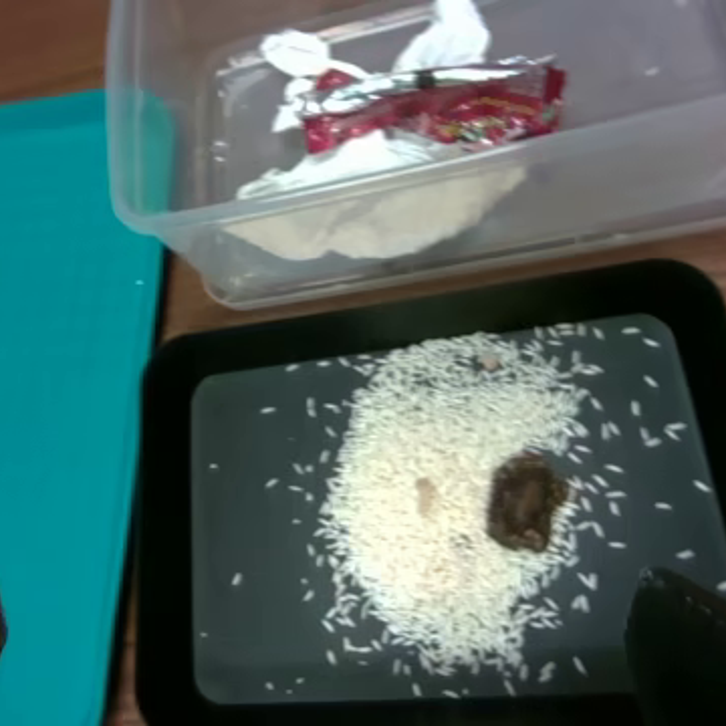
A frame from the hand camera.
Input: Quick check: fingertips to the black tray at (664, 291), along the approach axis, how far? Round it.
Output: 21 cm
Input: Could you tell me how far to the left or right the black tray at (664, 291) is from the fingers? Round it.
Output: right: 16 cm
